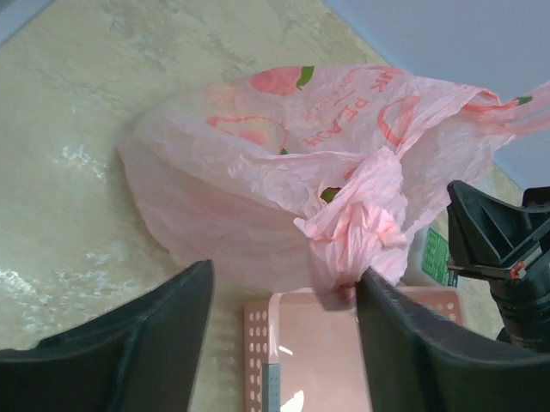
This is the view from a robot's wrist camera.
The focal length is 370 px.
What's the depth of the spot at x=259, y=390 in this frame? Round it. About 34 centimetres.
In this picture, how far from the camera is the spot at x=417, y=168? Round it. About 34 centimetres.
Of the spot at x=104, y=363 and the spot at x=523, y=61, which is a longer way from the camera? The spot at x=523, y=61.
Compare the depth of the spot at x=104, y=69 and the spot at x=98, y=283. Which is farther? The spot at x=104, y=69.
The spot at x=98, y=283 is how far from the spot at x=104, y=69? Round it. About 23 centimetres.
